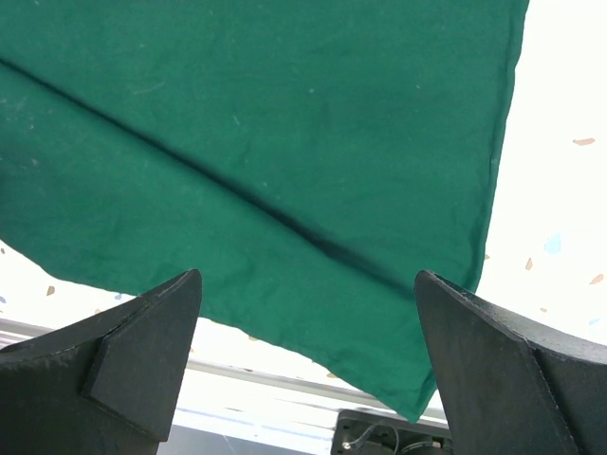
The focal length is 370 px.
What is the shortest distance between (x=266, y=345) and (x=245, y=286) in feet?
0.237

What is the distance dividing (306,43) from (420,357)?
0.279m

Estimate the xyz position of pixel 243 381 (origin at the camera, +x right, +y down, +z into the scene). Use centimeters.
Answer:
(-7.1, 15.6, 39.2)

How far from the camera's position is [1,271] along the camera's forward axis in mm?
373

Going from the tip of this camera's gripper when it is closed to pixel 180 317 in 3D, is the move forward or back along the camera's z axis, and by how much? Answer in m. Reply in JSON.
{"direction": "back", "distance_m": 0.024}

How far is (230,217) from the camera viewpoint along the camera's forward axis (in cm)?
30.5

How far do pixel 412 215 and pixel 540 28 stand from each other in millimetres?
142

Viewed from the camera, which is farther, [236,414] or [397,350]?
[236,414]

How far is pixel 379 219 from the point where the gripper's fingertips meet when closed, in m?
0.155

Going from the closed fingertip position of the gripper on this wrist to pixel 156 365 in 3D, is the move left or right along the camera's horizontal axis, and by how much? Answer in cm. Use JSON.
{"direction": "left", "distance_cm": 4.3}

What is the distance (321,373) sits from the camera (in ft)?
1.226

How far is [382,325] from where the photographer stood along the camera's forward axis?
333mm

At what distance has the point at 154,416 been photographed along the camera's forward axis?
4.10 inches

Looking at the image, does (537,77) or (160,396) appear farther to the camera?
(537,77)

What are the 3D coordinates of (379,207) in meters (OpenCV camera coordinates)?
(0.053, -0.020, 0.287)

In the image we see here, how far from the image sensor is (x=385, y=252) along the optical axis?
30.3 cm

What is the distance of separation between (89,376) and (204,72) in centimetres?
23.8

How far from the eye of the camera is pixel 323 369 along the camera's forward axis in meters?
0.371

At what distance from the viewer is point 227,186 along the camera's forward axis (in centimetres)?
29.7

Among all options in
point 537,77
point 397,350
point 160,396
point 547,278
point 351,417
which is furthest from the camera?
point 351,417

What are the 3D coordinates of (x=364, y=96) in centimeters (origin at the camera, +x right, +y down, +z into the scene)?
(3.7, -9.4, 25.5)

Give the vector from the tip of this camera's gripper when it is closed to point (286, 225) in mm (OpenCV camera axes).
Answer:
(-18, -25, 154)

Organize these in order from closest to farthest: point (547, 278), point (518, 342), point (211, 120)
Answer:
point (518, 342) < point (211, 120) < point (547, 278)

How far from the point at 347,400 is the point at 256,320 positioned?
5.17 inches

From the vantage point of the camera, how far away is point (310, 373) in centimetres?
37.5

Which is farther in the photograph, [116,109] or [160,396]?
[116,109]

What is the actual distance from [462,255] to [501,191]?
0.056m
